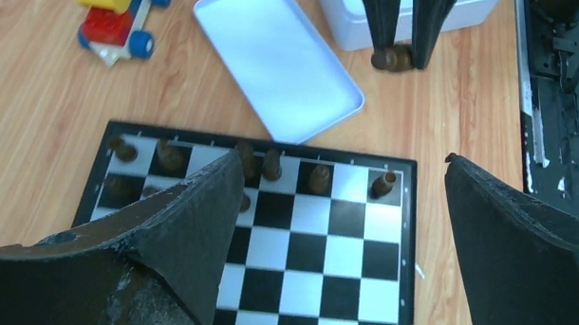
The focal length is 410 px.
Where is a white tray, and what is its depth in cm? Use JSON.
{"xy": [297, 84], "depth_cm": 41.7}
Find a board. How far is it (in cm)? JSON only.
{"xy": [316, 280], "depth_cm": 33.3}
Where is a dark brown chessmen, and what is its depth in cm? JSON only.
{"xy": [123, 151], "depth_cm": 34.1}
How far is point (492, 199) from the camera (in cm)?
10.3
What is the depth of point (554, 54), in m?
0.481
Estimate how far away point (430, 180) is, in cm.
40.1
